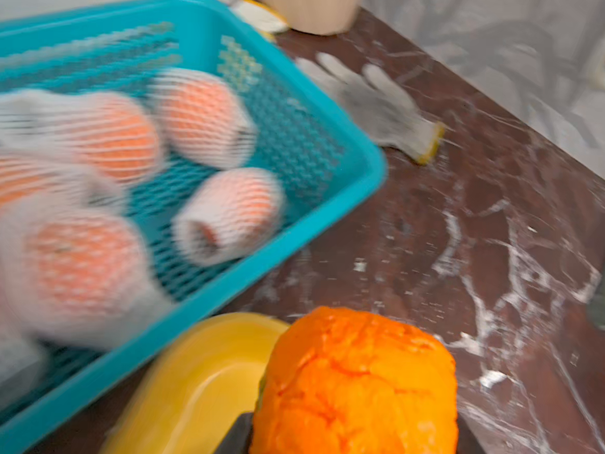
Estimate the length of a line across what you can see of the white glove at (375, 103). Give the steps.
Physical size ≈ 22.2 cm
Opposite edges: (319, 53), (432, 155)
Apparent size = √((432 − 319)² + (155 − 53)²) = 152 px
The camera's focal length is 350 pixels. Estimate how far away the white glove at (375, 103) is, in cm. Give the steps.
Distance = focal length × physical size / apparent size = 350 × 22.2 / 152 = 51.1 cm
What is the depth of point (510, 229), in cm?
43.7
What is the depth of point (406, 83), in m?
0.54
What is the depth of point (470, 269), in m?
0.39
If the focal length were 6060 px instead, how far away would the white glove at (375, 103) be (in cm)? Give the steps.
Distance = focal length × physical size / apparent size = 6060 × 22.2 / 152 = 885.1 cm
